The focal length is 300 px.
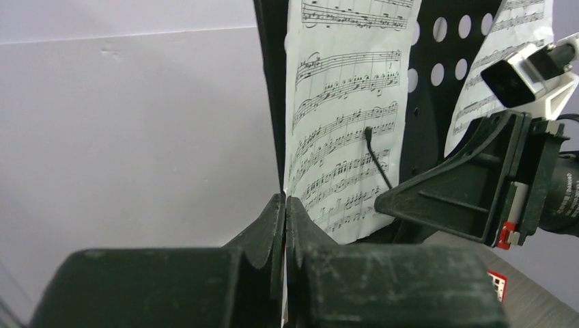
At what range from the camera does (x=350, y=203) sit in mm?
264

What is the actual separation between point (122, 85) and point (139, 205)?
27.6cm

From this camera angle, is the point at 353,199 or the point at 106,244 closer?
the point at 353,199

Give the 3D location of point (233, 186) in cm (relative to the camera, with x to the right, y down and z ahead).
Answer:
(-15.3, 5.5, 80.4)

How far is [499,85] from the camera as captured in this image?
0.258m

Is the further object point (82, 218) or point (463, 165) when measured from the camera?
point (82, 218)

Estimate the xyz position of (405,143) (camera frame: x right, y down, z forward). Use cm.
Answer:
(11.9, -2.3, 30.3)

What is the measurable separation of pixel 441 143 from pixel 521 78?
0.382 feet

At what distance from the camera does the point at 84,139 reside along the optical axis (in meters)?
0.584

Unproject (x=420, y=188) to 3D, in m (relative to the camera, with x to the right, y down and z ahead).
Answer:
(0.106, 0.019, 0.237)

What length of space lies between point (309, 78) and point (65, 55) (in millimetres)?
562

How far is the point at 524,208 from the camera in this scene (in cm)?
20.7

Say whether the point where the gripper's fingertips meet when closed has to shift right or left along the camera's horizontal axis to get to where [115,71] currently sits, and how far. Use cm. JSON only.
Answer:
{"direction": "left", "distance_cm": 33.7}

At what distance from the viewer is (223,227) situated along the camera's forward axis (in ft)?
2.785

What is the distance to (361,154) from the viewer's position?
252 millimetres

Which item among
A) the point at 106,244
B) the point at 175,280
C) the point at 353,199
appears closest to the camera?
the point at 175,280

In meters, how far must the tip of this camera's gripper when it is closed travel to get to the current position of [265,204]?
0.742

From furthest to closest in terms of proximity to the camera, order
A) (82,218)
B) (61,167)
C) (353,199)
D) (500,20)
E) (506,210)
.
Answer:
(82,218) → (61,167) → (500,20) → (353,199) → (506,210)

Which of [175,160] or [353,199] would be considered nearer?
[353,199]

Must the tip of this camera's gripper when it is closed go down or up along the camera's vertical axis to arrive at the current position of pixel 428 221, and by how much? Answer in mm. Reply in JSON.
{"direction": "down", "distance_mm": 26}

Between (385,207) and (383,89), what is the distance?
0.315ft

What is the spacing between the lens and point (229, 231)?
0.863 meters

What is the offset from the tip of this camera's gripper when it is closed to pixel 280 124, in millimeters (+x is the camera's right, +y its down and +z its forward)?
(-4, -49, 67)

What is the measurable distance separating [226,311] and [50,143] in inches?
27.28

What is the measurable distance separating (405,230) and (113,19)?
607mm

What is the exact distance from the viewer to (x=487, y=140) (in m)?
0.220

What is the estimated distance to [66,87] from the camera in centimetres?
54.1
